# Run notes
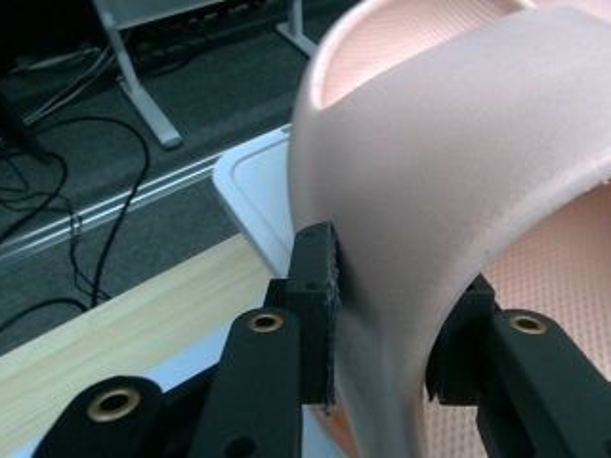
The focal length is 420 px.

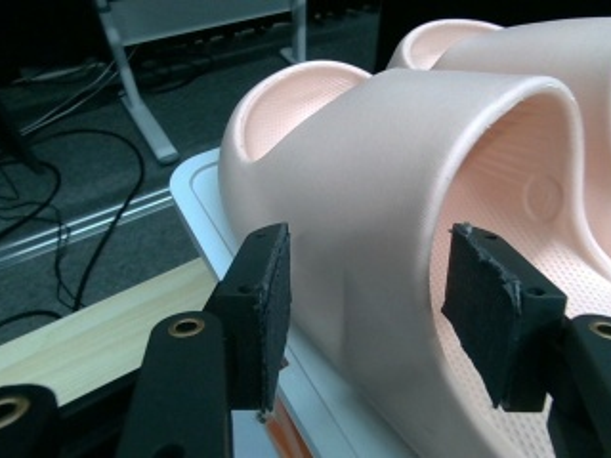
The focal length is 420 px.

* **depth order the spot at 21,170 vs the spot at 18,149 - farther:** the spot at 21,170
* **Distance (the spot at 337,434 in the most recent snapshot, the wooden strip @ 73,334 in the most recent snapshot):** 31.1 centimetres
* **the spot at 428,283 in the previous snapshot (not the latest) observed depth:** 7.6 centimetres
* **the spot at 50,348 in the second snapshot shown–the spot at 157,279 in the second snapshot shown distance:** 9.8 centimetres
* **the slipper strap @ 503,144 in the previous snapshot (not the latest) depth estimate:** 8.1 centimetres
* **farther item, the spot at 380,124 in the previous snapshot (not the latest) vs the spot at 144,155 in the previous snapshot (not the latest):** the spot at 144,155 in the previous snapshot (not the latest)
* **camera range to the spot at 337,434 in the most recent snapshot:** 12.7 centimetres
